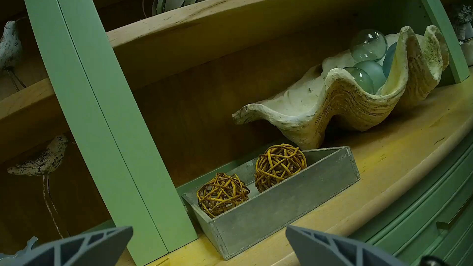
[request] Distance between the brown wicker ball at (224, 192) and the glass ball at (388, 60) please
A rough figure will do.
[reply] roughly 47 centimeters
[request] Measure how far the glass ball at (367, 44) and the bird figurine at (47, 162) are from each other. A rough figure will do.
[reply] roughly 86 centimeters
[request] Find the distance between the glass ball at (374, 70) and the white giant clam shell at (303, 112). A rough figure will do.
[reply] roughly 20 centimeters
